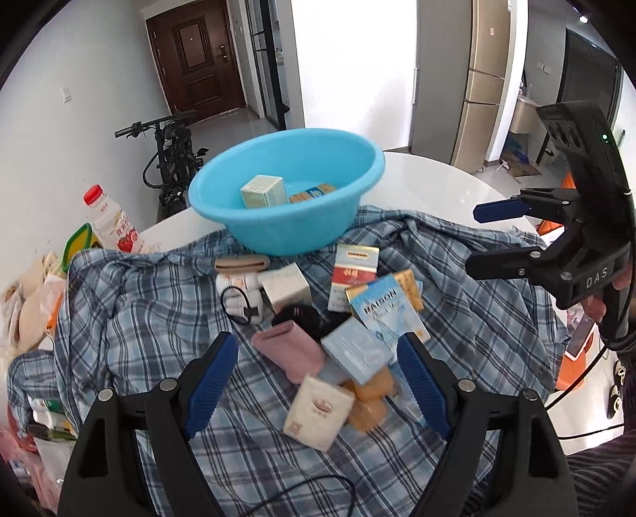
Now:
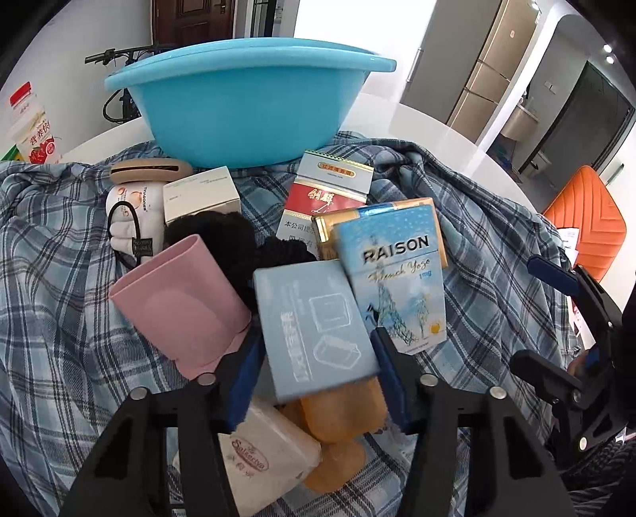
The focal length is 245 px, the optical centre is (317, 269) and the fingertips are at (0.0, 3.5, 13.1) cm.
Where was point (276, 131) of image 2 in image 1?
[319, 234]
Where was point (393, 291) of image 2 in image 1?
[386, 321]
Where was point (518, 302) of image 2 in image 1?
[499, 310]
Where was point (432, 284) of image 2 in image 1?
[406, 311]
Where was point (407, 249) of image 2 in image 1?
[385, 299]
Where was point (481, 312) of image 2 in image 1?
[460, 323]
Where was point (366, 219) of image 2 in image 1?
[367, 290]
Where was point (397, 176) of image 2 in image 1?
[400, 238]
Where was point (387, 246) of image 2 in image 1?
[374, 302]
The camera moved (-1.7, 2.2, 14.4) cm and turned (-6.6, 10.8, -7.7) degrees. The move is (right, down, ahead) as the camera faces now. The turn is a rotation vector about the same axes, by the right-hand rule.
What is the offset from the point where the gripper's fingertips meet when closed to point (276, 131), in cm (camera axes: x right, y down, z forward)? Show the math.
In image 1: (319, 234)
Lens distortion: too large to triangulate
Depth ~ 17.0 cm
Right of the camera ~ -3.3 cm
Down from the camera ~ -11.0 cm
From the fingertips = (right, down, depth) - fingertips = (-3.3, -11.0, 17.0) - (0.0, 3.5, 13.1) = (-3.3, -14.5, 3.9) cm
Between the fingers? no
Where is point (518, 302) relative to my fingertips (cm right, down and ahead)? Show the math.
In image 1: (499, 310)
Lens distortion: too large to triangulate
Depth ~ 20.7 cm
Right of the camera ~ 22.9 cm
Down from the camera ~ 3.8 cm
From the fingertips = (right, down, depth) - fingertips = (22.9, 3.8, 20.7) - (0.0, 3.5, 13.1) = (22.9, 0.3, 7.6) cm
Between the fingers? no
